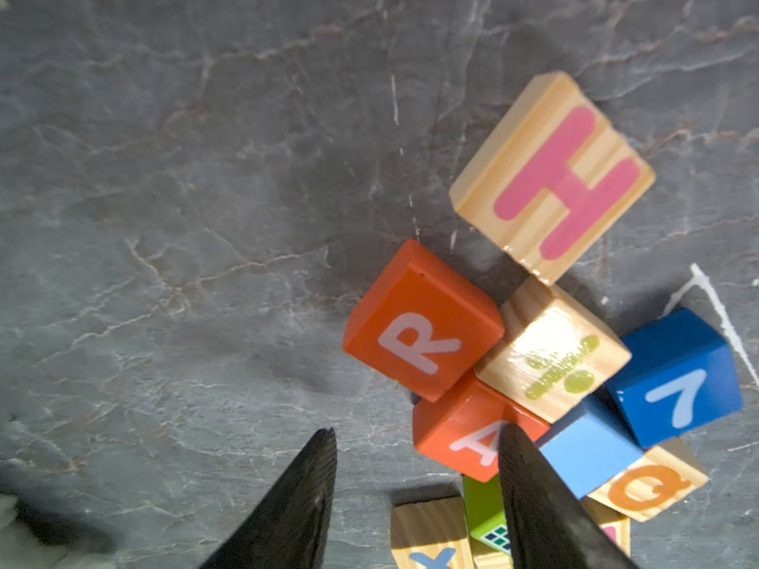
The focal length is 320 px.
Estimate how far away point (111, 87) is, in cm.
6.8
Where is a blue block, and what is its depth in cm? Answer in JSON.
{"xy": [675, 389], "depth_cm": 8.9}
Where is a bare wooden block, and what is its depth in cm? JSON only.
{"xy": [559, 353], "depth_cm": 8.3}
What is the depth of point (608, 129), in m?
0.060
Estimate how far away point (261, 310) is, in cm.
9.2
